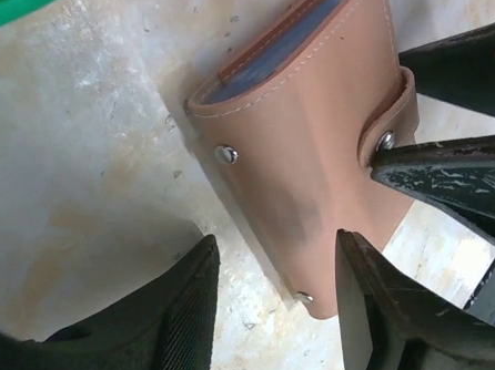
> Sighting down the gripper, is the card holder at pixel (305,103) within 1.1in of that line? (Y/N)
N
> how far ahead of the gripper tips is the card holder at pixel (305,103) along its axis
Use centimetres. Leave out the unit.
2.1
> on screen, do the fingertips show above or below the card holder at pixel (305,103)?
below
